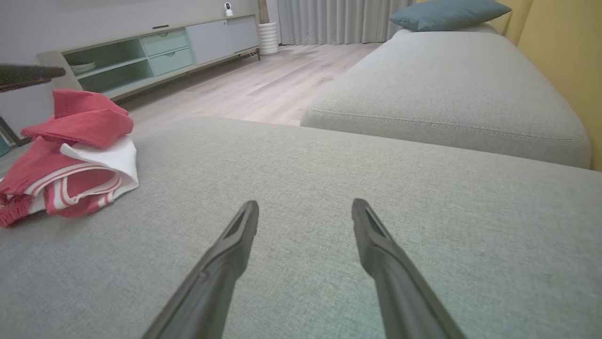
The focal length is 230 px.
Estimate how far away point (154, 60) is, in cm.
184.5
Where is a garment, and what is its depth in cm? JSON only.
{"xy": [80, 123], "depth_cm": 26.2}
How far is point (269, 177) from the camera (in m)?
0.26
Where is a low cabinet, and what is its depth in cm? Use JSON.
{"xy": [155, 52], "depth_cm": 183.6}
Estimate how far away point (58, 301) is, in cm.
17.3
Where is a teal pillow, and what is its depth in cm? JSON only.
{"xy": [449, 13], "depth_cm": 115.3}
